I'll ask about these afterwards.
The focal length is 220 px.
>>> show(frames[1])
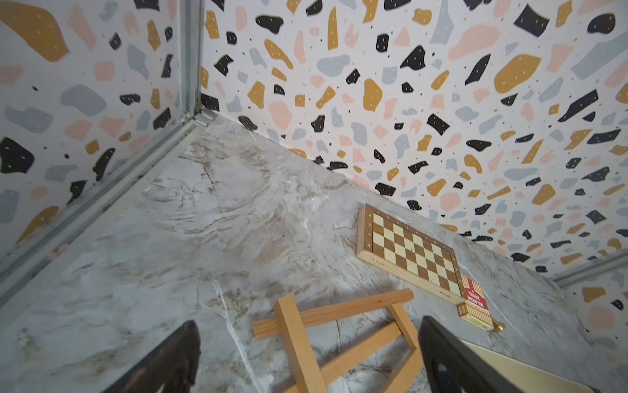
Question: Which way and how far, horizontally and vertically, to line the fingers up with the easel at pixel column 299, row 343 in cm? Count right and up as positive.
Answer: (-1.4, -16.3)

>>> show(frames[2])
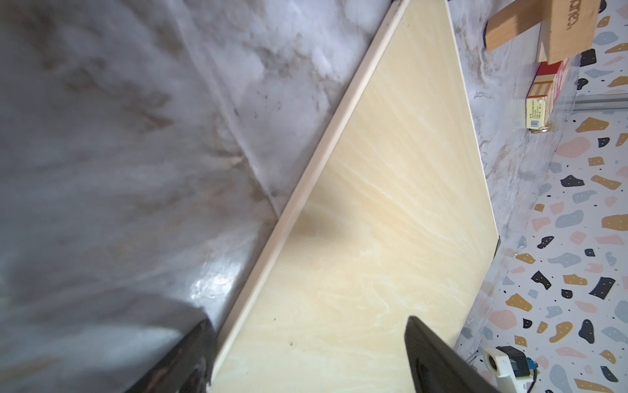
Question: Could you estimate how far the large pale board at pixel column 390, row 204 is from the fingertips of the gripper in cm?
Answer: 9.8

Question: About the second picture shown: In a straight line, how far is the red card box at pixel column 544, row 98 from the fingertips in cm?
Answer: 40.1

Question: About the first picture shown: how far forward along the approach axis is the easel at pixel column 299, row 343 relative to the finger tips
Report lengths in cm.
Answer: 9.5

